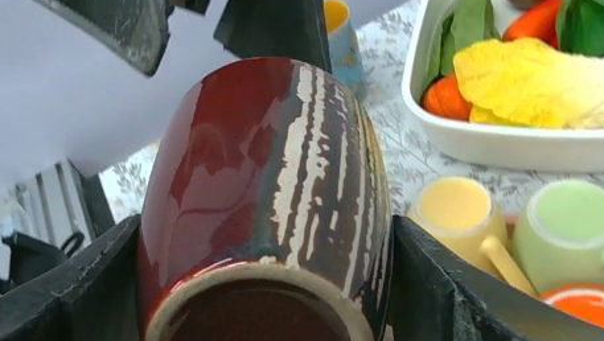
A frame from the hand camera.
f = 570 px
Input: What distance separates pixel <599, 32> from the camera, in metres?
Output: Its depth is about 0.560 metres.
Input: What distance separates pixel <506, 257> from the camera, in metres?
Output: Its depth is about 0.404 metres.
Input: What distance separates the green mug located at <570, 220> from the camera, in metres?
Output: Its depth is about 0.388 metres.
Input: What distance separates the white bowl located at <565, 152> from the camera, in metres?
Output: Its depth is about 0.510 metres.
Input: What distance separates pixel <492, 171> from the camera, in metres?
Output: Its depth is about 0.577 metres.
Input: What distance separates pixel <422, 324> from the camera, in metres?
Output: Its depth is about 0.113 metres.
